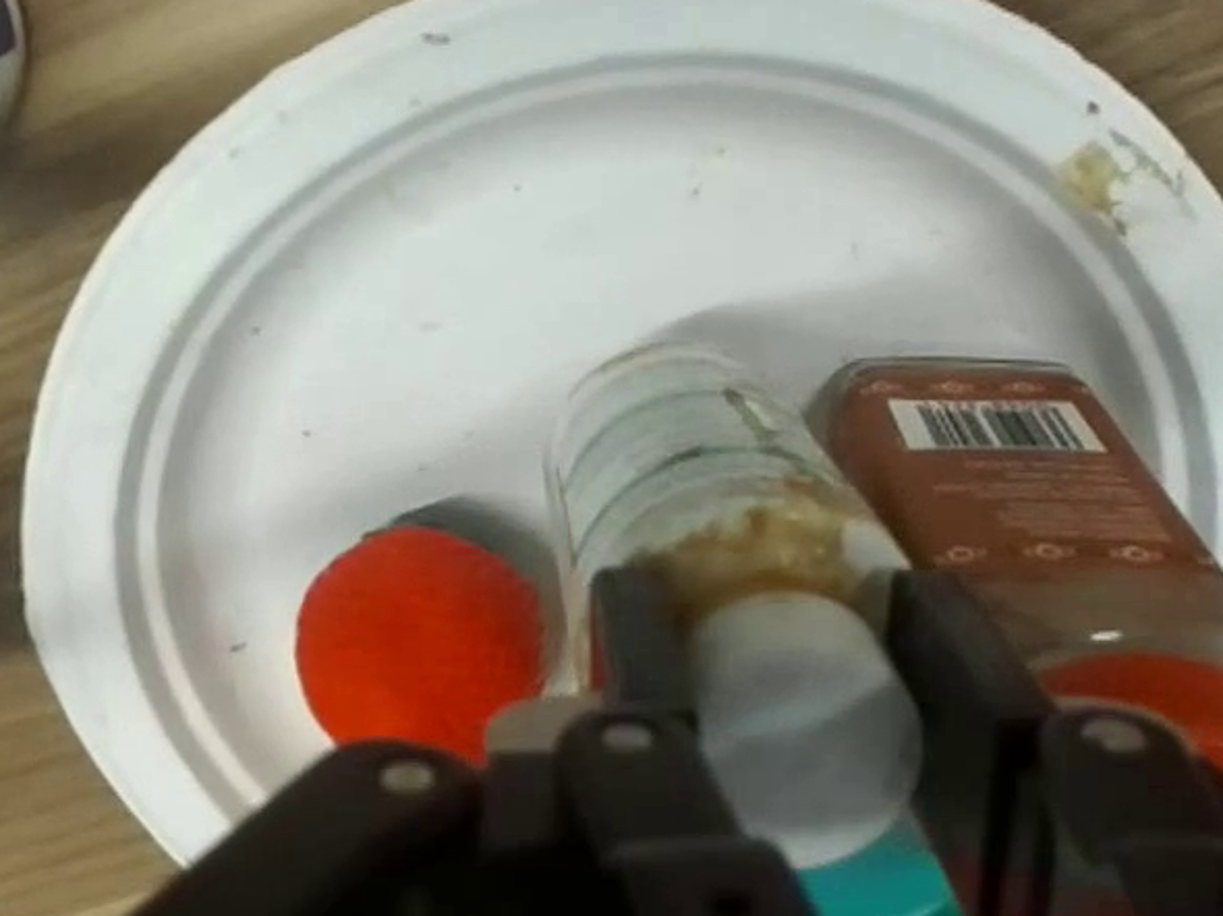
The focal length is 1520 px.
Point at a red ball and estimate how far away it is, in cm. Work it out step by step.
Pixel: (413, 639)
Edges: (297, 626), (542, 653)
Span in the image = √((542 − 297)² + (653 − 626)²) = 246 px
True span ≈ 4.2 cm
Distance = focal length × true span ÷ span in the image = 1520 × 4.2 ÷ 246 = 26.0 cm
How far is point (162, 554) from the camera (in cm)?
27.4
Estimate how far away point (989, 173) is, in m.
0.236
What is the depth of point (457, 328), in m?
0.262
